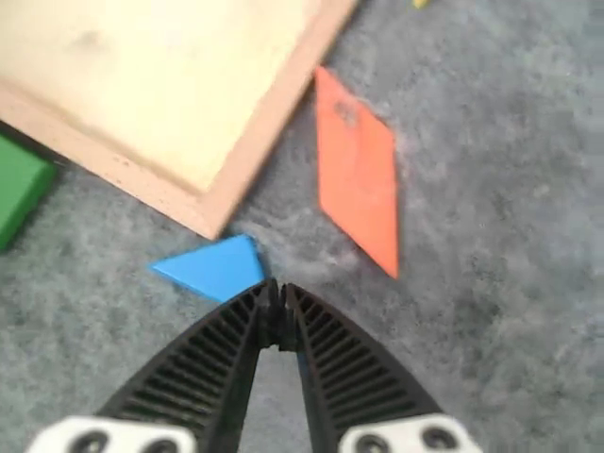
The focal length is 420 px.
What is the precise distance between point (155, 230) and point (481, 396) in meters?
0.13

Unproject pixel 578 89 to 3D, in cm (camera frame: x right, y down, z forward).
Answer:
(10.2, -5.2, 16.2)

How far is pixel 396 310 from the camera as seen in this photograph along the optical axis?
0.498ft

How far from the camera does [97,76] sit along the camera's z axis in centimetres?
14.3

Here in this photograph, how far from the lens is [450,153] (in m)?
0.16

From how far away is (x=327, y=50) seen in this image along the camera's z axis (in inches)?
5.86

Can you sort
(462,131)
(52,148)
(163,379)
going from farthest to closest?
(462,131) → (52,148) → (163,379)

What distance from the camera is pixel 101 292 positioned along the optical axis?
0.14 meters

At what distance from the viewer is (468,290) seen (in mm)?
155

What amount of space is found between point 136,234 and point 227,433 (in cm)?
8.3

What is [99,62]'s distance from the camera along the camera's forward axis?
0.14 m

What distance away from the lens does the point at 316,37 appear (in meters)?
0.15

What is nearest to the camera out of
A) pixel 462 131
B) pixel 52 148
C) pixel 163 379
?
pixel 163 379

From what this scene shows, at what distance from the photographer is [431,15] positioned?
0.516 feet

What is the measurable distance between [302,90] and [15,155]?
9.3cm

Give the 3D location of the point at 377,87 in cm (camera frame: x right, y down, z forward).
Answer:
(2.3, -5.0, 15.4)

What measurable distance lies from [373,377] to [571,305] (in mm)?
106

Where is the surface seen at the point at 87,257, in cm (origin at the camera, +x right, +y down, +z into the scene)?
(-7.5, 1.0, 14.3)

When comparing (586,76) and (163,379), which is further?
(586,76)

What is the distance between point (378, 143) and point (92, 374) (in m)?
0.12

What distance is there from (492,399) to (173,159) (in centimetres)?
14.0

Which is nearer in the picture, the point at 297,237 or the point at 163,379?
the point at 163,379
